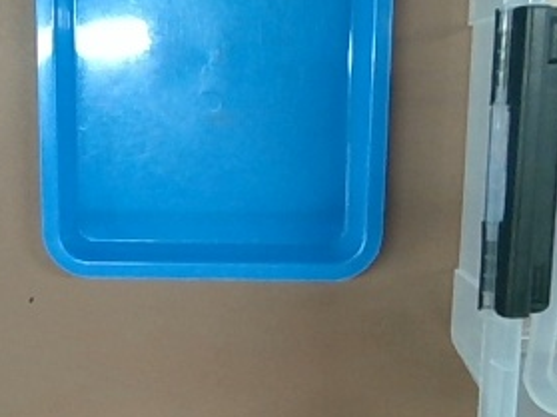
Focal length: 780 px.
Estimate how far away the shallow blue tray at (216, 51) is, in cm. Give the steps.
Actual size ≈ 26.5 cm
Opposite edges: (38, 51), (390, 51)
Apparent size = 390 − 38 = 352 px
Depth = focal length × actual size / apparent size = 780 × 26.5 / 352 = 58.7 cm
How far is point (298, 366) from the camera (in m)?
0.647
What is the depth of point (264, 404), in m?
0.654
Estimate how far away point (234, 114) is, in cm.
61.1
